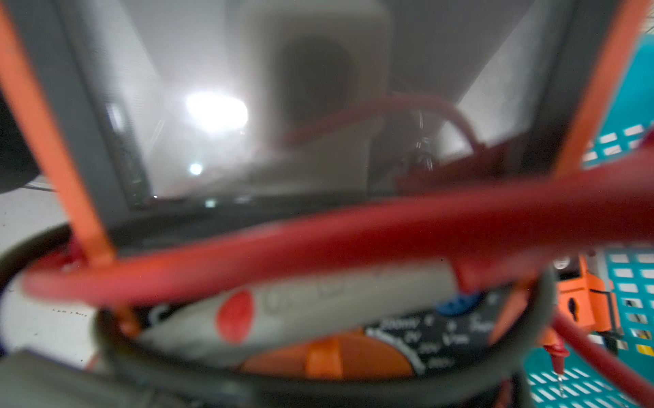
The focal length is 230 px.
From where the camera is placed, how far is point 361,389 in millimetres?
65

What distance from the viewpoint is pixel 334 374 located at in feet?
0.22

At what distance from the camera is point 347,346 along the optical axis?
2.86 inches

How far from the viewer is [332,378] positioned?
0.07 metres
